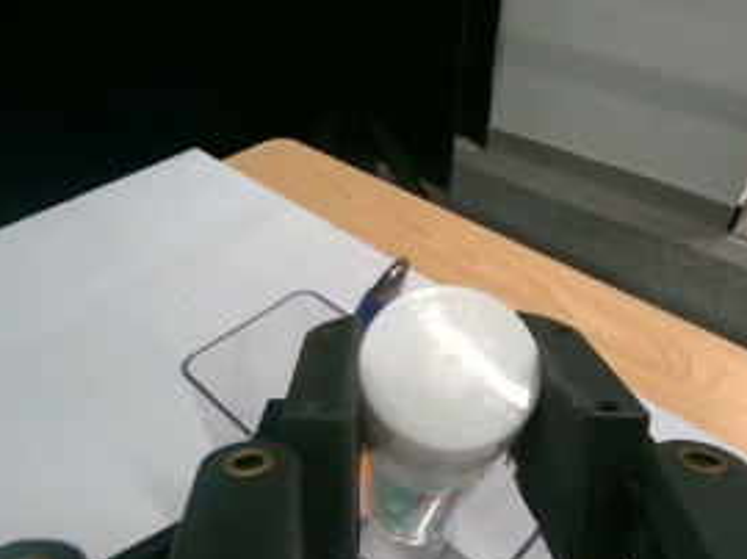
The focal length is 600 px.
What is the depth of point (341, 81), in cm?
124.5
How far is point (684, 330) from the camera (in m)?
0.392
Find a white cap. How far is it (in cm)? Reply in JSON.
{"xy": [446, 350], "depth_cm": 9.2}
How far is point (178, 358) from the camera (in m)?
0.363
